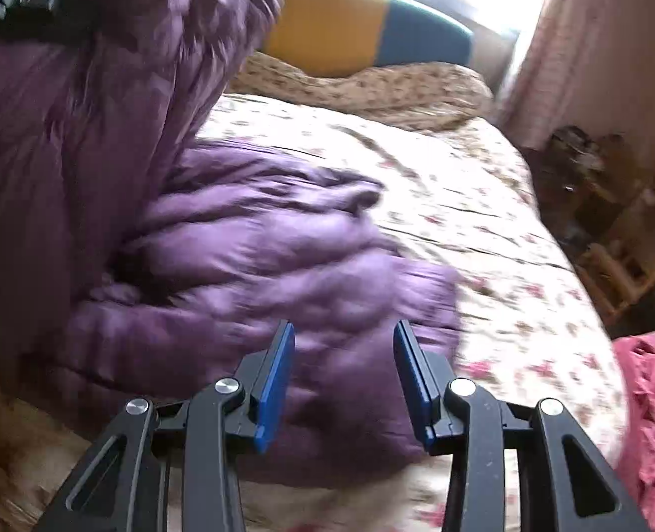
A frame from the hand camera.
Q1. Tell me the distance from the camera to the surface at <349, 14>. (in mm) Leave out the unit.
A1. 786

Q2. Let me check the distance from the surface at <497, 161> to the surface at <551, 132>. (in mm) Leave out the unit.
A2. 815

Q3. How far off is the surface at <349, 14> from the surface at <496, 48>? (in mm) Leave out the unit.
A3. 777

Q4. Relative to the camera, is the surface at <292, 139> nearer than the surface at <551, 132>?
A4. Yes.

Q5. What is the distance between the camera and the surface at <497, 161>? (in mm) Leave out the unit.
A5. 769

